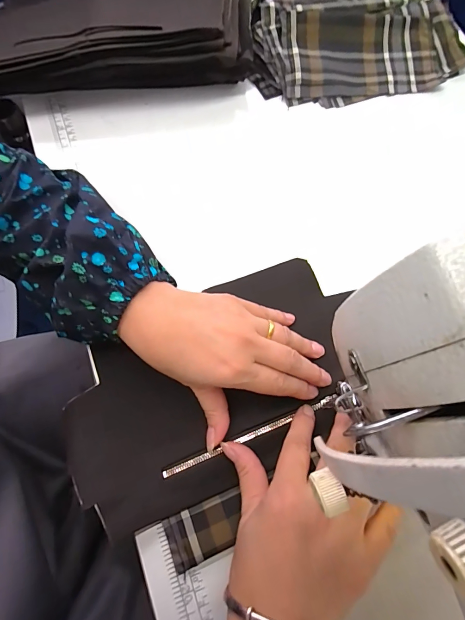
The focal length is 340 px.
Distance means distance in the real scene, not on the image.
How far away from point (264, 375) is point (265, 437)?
0.062m

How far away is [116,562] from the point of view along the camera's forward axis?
0.379m

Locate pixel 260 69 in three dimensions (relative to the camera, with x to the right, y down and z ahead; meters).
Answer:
(0.033, -0.281, 0.395)

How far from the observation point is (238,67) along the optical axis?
1.207 ft

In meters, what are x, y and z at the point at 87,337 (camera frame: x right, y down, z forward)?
(-0.121, 0.023, 0.281)

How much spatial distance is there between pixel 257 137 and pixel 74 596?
22.05 inches

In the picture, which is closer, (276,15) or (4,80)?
(4,80)

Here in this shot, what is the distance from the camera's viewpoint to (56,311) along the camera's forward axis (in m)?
0.254

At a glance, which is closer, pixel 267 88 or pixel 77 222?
pixel 77 222

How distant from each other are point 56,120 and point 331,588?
0.488 meters

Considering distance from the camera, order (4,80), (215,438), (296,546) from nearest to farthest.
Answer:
(296,546)
(215,438)
(4,80)

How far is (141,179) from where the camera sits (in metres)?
0.438

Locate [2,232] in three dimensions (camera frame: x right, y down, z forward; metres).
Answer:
(-0.179, -0.060, 0.262)

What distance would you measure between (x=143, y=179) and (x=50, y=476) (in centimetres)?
37.5

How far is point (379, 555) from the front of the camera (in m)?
0.213

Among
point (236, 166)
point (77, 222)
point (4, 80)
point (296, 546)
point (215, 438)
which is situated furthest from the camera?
point (236, 166)

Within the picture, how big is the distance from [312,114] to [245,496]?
40.5 cm

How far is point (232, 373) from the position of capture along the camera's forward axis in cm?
24.3

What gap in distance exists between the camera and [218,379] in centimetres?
24.6

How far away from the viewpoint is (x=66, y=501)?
0.393 meters

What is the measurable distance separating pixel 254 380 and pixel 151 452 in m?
0.113

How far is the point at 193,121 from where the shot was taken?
395mm

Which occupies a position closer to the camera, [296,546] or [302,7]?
[296,546]
